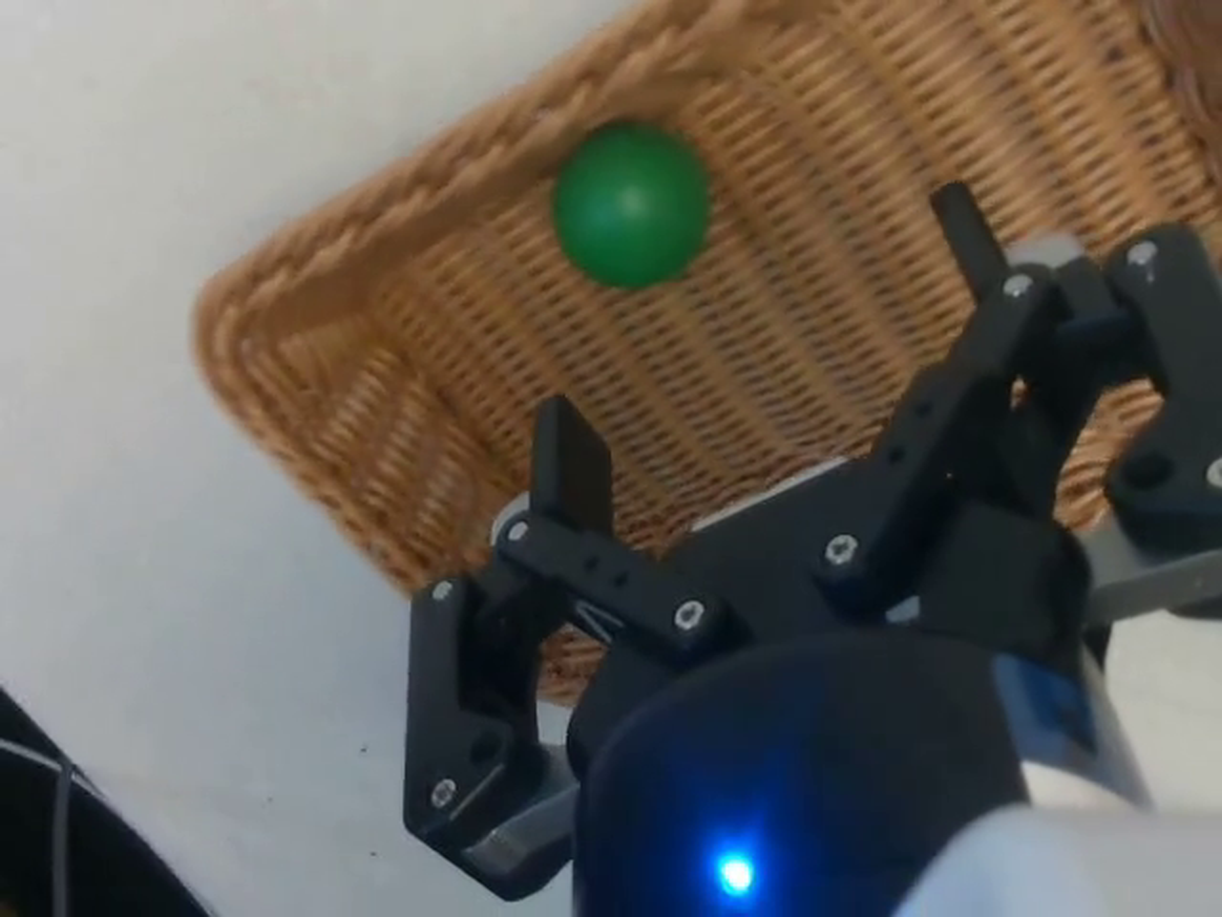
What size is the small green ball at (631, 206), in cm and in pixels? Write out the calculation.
Physical span ≈ 4.2 cm
Endpoints: (631, 125), (631, 287)
Span in the image = 287 - 125 = 162 px
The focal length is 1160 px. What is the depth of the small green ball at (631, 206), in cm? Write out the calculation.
Depth = focal length * physical span / span in the image = 1160 * 4.2 / 162 = 30.1 cm
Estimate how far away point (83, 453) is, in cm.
45.1
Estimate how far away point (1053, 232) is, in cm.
33.4
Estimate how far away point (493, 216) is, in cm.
35.0
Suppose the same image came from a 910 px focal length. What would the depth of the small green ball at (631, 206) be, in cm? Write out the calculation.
Depth = focal length * physical span / span in the image = 910 * 4.2 / 162 = 23.6 cm
